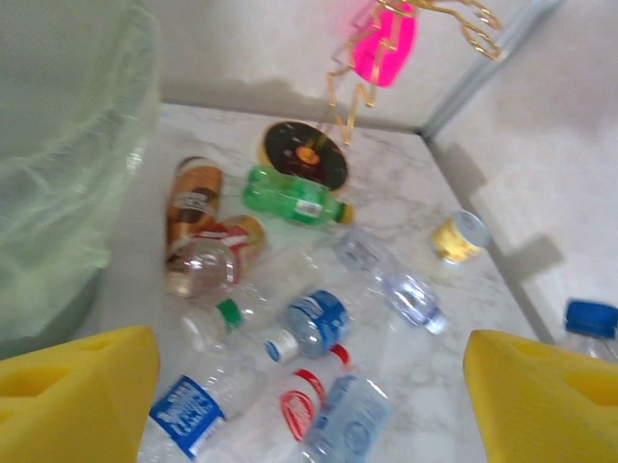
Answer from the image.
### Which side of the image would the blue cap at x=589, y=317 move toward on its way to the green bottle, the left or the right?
Left

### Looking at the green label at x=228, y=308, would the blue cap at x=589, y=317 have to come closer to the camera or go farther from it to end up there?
Farther

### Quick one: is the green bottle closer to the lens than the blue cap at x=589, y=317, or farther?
Farther

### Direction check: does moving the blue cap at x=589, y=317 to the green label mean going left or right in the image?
Left

